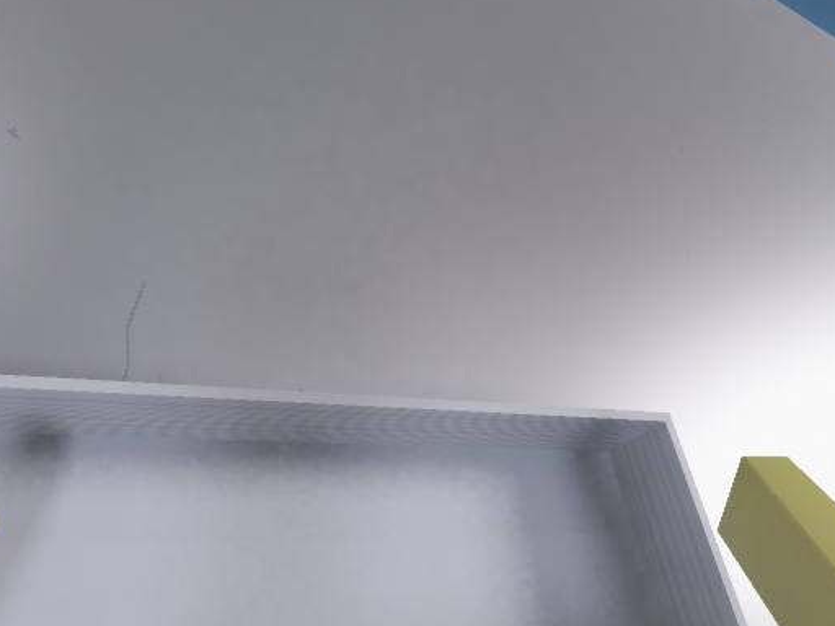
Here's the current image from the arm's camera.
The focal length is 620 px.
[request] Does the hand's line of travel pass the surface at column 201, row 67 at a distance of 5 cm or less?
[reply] No.
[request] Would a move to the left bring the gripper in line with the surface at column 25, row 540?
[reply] Yes.
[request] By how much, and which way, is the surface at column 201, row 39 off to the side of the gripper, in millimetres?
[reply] My estimate is 53 mm to the left.
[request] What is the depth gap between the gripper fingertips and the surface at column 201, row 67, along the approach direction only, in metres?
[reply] The surface at column 201, row 67 is 0.141 m ahead.
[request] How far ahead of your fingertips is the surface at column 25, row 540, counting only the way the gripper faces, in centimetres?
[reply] About 1.5 cm, forward only.
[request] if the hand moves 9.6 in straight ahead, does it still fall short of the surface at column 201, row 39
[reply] No.
